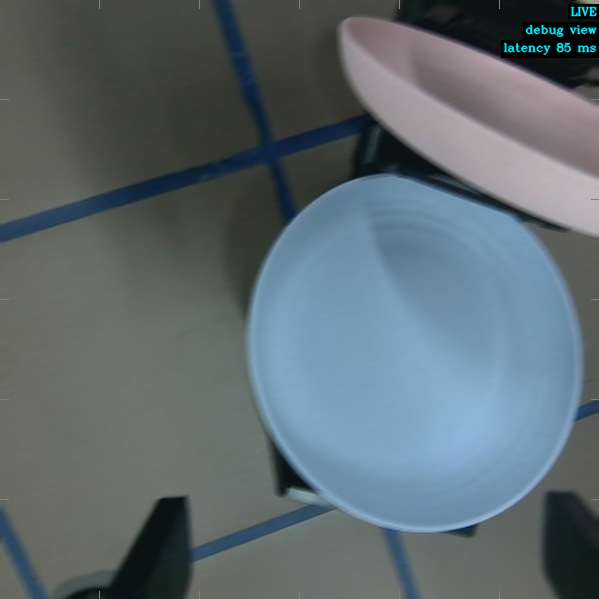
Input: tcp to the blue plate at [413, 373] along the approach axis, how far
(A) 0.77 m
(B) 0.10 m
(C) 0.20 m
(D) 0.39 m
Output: C
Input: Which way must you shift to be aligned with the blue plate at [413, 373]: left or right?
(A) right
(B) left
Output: A
